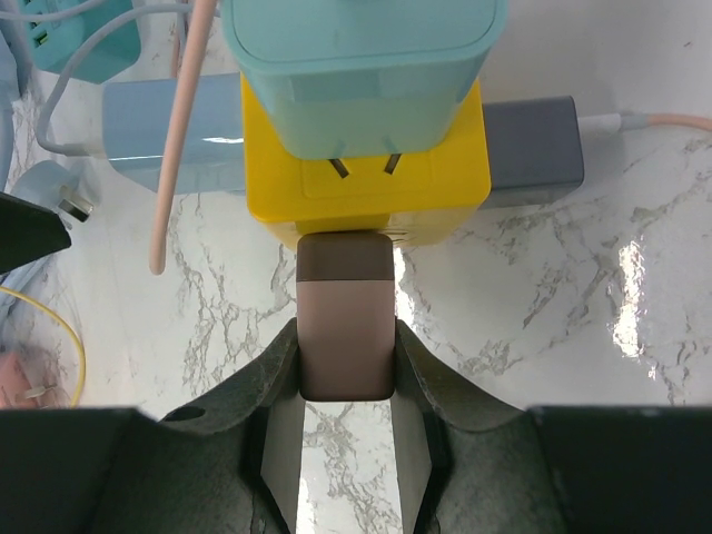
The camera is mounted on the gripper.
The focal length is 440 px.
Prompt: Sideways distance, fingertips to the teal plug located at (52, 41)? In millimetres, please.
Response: Approximately 150 mm left.

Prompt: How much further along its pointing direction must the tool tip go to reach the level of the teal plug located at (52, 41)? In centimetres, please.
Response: That'd be 14.9 cm.

